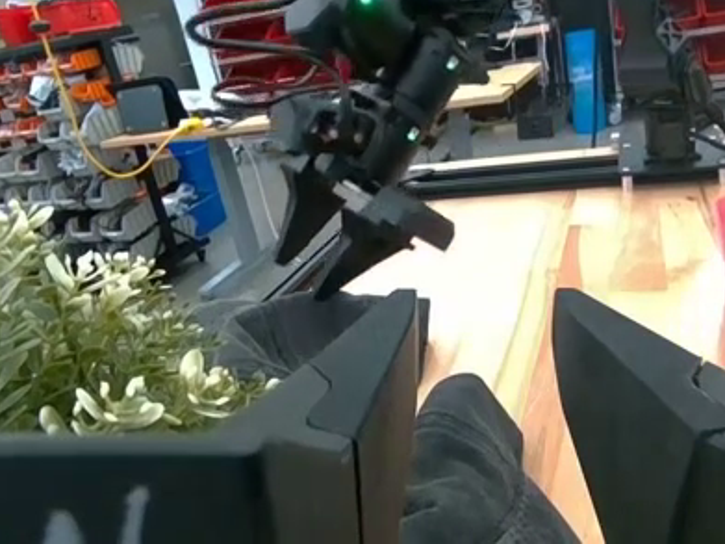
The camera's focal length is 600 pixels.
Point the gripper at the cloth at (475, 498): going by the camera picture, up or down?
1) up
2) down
2
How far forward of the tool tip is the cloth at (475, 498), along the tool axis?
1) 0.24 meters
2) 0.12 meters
2
